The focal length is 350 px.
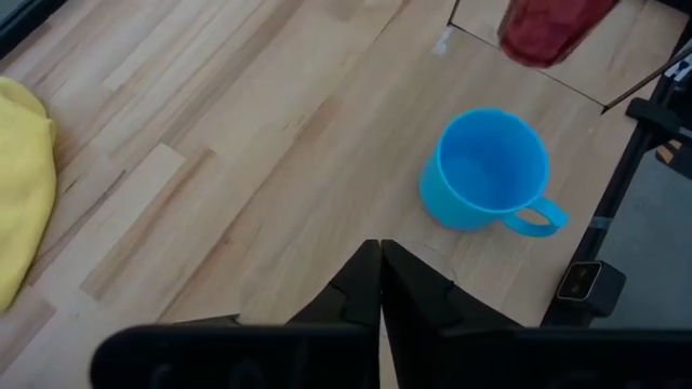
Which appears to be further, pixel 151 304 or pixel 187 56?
pixel 187 56

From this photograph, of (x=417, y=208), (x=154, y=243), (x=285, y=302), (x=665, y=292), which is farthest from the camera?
(x=665, y=292)

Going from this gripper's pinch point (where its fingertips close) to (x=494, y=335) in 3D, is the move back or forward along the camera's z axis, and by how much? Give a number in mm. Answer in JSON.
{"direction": "back", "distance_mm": 70}

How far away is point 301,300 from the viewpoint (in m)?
0.331

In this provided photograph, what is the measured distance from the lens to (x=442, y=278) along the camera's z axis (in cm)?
7.6

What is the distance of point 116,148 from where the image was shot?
1.379ft

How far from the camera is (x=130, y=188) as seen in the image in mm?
406

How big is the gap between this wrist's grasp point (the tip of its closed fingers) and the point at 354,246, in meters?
0.239

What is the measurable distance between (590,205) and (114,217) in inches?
21.74

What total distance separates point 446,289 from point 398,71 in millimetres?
423

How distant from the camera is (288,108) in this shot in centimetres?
43.6

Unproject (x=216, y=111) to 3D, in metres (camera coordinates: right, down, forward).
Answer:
(-0.164, -0.107, 0.434)

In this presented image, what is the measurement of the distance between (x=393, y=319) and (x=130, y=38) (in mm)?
543

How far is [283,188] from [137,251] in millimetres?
175

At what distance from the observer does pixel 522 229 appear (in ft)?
1.053

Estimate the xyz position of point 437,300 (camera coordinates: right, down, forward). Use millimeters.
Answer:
(17, 20, 66)

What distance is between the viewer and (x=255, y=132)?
1.401ft

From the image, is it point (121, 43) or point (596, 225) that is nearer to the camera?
point (596, 225)

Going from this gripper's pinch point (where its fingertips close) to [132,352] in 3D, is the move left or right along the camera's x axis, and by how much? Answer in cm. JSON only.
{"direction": "left", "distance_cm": 3.2}

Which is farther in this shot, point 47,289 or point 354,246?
point 47,289

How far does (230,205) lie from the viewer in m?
0.401

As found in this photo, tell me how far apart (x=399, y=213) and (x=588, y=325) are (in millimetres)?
210

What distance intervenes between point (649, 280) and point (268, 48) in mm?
1368

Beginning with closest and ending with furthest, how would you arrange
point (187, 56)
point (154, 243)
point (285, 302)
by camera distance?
point (285, 302)
point (154, 243)
point (187, 56)

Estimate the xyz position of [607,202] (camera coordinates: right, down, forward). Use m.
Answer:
(0.304, 0.006, 0.408)

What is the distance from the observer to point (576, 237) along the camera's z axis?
0.396 m

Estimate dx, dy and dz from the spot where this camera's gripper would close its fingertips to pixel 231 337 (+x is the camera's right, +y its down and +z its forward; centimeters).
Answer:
(-2.2, -0.5, -7.5)
